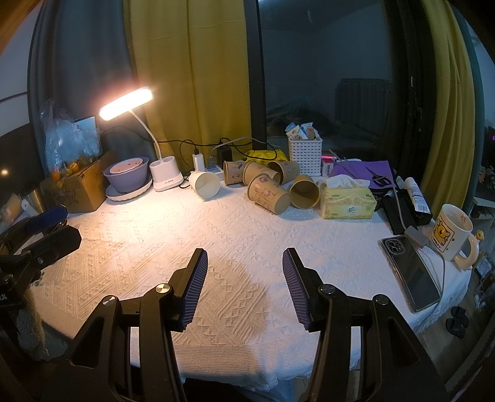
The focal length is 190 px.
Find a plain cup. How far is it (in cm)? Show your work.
Pixel: (205, 183)
Opposite edges: (194, 191), (215, 174)
Apparent size = √((215 - 194)² + (191 - 174)²) = 27 px
True size ≈ 6.9 cm
Distance = focal length × true size / apparent size = 190 × 6.9 / 27 = 48.6 cm
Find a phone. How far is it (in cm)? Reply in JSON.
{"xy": [402, 254], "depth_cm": 25.0}
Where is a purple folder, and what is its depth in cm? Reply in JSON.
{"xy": [377, 172], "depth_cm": 47.4}
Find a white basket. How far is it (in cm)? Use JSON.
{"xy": [306, 152], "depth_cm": 53.6}
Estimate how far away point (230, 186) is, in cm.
55.9
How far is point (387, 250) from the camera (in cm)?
27.0
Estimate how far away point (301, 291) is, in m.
0.079
